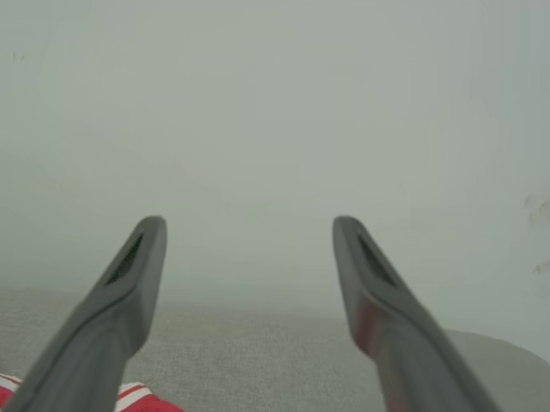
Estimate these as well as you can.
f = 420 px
From where the picture was taken, point [192, 349] is about 0.38 m away.
Measured from the camera, the farther of point [135, 34] and point [107, 240] is point [107, 240].
The distance of point [107, 240] from point [177, 81] is about 0.25 m.
Relative to the camera, point [288, 289] sits at a depth of 0.62 m.
The vector from point [463, 282] to point [192, 349] has a length of 0.43 m.
Measured from the camera, point [177, 81] is 0.53 m away.
The camera's distance to point [463, 282] comes out to 0.62 m.
